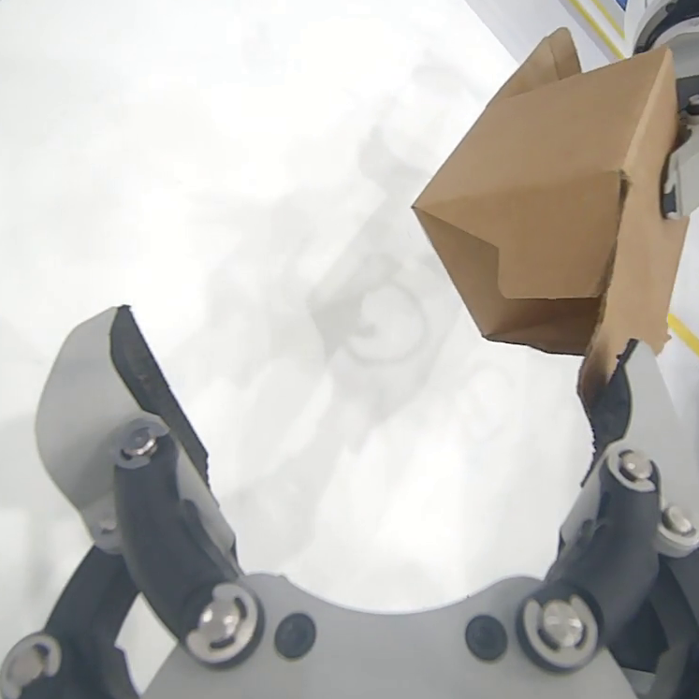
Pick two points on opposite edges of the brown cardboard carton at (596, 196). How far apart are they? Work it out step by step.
True span ≈ 12.1 cm
Edge pixels: (490, 338), (675, 93)
Span in the image = √((675 − 490)² + (338 − 93)²) = 307 px
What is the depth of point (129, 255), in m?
0.234
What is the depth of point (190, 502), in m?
0.074
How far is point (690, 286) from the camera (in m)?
2.192
